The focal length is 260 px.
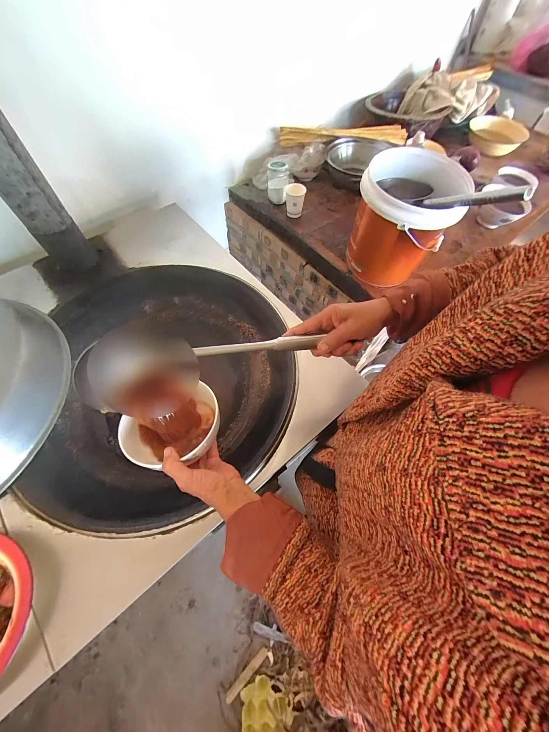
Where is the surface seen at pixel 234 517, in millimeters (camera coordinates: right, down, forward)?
(-52, 193, 337)

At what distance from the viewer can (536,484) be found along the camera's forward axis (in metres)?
0.11

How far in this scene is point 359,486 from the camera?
230 millimetres

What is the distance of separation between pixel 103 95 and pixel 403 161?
70.8 centimetres

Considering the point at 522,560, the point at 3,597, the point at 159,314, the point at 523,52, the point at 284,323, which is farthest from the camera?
the point at 523,52

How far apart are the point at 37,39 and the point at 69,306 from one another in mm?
480

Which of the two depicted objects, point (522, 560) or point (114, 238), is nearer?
point (522, 560)

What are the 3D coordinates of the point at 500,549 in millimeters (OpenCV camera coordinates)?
(97, 79, 113)

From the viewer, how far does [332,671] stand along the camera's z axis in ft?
0.73

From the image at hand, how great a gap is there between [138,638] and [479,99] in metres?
2.49

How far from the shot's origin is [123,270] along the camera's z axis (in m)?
0.72

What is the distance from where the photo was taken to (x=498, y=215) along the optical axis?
2.930ft

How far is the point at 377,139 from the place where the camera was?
1.05m

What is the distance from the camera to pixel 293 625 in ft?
0.89

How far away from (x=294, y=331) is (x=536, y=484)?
0.31 meters

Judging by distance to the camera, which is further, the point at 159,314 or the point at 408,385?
the point at 159,314

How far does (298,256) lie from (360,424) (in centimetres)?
80.6

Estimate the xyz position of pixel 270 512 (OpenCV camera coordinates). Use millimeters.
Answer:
(-6, 190, 341)

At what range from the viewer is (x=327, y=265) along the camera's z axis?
2.897 feet

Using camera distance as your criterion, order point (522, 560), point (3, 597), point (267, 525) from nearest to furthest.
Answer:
point (522, 560), point (267, 525), point (3, 597)

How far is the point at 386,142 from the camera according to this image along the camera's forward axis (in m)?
1.05

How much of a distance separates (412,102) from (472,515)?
69.78 inches

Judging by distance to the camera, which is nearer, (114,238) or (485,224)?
(114,238)
